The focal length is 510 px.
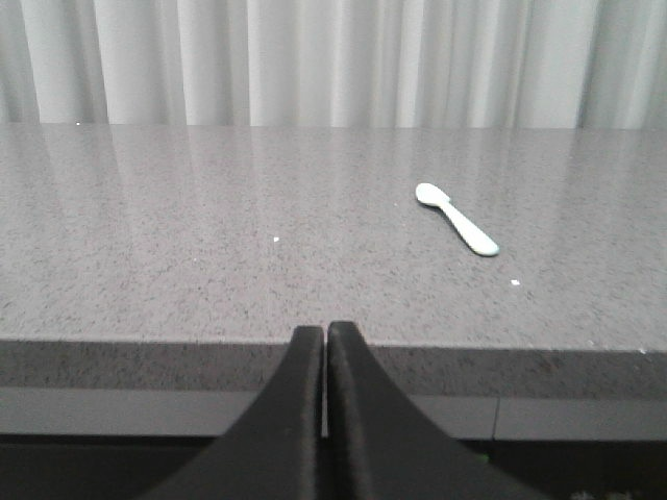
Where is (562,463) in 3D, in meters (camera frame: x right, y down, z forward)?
(0.169, 0.165, 0.366)

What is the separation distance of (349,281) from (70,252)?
237 millimetres

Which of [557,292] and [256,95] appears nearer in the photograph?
[557,292]

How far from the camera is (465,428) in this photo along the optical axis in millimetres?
352

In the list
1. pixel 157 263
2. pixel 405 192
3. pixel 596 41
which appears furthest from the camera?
pixel 596 41

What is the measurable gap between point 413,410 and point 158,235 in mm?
420

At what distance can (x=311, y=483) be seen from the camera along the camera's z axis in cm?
6.2

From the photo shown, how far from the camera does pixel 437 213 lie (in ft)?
1.712

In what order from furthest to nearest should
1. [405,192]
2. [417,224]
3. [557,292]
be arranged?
1. [405,192]
2. [417,224]
3. [557,292]

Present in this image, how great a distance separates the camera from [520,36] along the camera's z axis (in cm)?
88.5

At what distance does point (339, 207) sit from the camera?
0.536 meters

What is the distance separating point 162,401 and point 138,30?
2.457 feet

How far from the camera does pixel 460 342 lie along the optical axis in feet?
1.052

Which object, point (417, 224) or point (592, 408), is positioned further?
point (417, 224)

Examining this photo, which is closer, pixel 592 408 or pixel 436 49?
pixel 592 408

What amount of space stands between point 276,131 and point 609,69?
58.1cm

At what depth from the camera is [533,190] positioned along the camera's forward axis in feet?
1.934

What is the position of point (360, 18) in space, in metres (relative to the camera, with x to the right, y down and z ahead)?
(0.065, -0.349, 0.864)

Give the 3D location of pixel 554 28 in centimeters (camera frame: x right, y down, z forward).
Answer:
(38.6, -33.0, 86.1)

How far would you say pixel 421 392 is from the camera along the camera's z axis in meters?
0.333

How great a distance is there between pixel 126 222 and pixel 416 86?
0.574 m

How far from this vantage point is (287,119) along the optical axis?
950mm

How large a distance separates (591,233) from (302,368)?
1.497 feet
